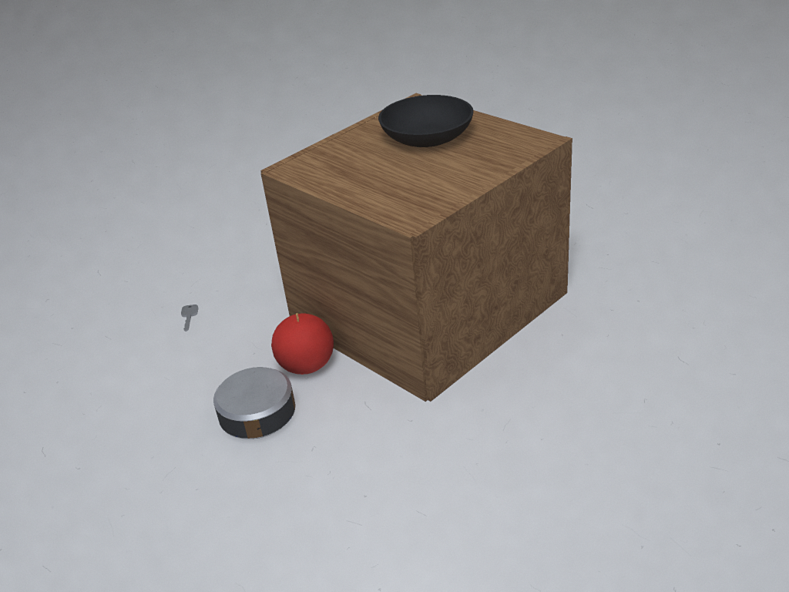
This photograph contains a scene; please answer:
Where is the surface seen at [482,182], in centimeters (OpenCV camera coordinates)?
(9.2, -11.8, 89.5)

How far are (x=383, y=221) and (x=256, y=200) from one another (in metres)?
0.551

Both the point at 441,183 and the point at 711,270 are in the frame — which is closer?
the point at 441,183

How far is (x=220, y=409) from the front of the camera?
911mm

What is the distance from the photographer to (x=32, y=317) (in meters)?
1.143

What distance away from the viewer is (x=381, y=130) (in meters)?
1.020

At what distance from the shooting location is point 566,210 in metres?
1.005

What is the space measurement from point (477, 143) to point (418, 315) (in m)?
0.224

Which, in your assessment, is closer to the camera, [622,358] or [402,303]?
[402,303]

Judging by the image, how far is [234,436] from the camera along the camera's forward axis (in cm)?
91.8

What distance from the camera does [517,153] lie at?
940mm

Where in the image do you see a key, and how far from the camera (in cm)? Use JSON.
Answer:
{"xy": [188, 314], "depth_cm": 111.1}

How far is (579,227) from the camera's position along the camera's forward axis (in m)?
1.202

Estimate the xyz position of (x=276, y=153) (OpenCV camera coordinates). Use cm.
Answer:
(-20.4, -24.6, 148.4)

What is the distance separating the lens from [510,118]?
151.3 centimetres

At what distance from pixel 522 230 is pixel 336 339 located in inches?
9.96

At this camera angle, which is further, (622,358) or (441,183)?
(622,358)

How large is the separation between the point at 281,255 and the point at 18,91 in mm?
1140
